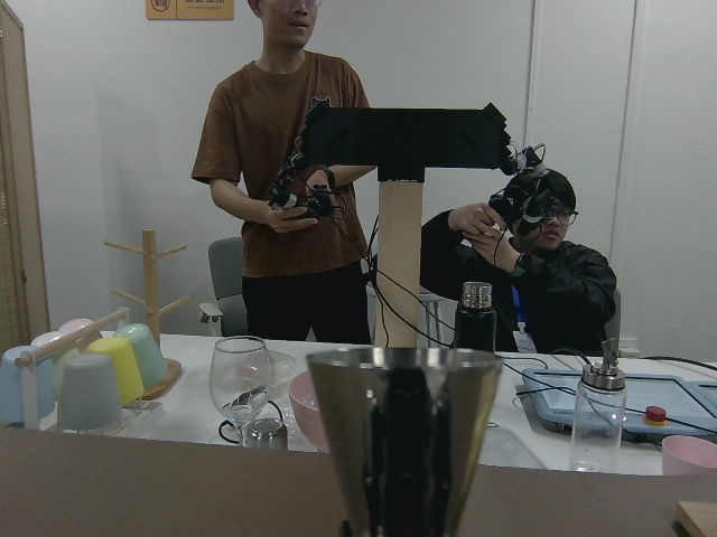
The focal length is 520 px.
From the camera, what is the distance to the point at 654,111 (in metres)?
2.279

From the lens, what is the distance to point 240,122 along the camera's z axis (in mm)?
1457

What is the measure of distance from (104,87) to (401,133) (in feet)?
6.265

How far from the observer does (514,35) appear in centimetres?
230.4

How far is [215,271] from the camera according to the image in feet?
7.117

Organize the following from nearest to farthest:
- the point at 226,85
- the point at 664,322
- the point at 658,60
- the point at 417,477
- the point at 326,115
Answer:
the point at 417,477
the point at 326,115
the point at 226,85
the point at 658,60
the point at 664,322

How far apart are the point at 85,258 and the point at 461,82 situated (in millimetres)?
1984

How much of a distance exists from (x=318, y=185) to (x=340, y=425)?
1347mm

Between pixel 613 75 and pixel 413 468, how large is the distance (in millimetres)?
2596

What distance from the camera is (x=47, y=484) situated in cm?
50.1

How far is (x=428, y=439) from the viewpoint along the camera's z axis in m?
0.121

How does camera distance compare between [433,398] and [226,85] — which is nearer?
[433,398]

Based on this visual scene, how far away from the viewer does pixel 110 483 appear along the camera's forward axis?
19.97 inches

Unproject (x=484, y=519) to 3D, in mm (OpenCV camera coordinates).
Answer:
(112, 222, 465)

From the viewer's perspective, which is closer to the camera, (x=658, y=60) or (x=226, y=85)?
(x=226, y=85)

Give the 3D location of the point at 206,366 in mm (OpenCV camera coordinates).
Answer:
(-324, 202, 1110)

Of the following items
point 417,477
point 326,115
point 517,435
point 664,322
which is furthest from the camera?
point 664,322

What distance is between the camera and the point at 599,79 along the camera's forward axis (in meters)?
2.296

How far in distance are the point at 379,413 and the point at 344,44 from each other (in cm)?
247.8

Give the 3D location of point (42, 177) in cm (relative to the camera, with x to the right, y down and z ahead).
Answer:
(-151.4, -45.1, 248.3)

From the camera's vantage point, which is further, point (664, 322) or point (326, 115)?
point (664, 322)

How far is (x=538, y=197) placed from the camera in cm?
115.1

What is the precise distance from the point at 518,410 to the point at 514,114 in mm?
1778
